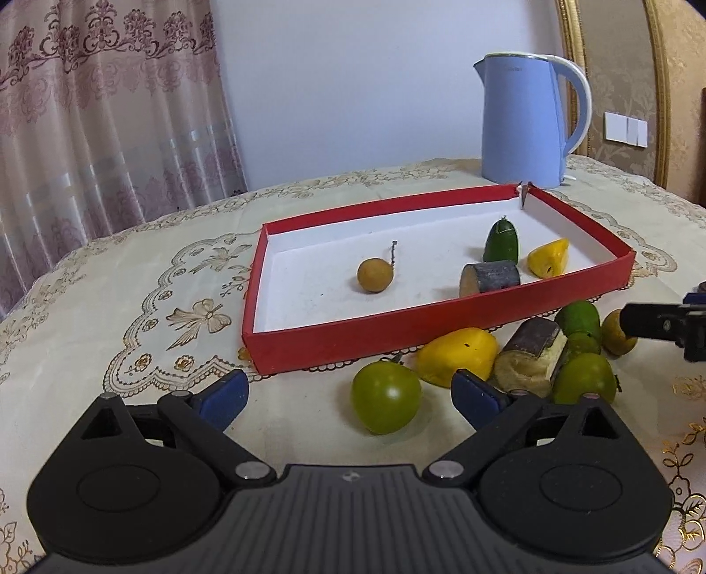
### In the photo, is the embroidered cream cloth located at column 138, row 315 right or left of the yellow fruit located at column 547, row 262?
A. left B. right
A

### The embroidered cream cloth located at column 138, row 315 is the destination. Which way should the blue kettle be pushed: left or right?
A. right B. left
B

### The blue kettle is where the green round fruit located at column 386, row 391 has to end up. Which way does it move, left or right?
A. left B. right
B

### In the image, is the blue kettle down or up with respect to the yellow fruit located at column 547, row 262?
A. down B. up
B

